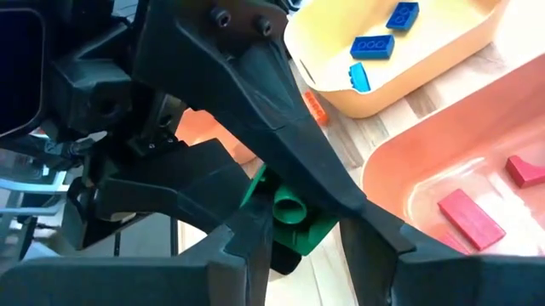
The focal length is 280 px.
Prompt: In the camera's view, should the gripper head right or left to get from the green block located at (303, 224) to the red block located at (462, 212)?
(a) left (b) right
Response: b

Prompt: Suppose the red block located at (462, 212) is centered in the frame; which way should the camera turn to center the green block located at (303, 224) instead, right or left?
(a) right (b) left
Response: b

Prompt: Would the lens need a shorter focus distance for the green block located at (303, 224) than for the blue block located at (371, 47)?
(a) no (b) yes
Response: b

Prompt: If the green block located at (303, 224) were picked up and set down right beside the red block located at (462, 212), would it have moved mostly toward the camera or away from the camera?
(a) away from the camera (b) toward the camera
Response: a

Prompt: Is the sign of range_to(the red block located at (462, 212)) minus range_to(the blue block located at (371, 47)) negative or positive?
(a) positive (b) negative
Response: b

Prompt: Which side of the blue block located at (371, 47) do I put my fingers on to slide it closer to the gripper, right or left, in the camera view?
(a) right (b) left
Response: a

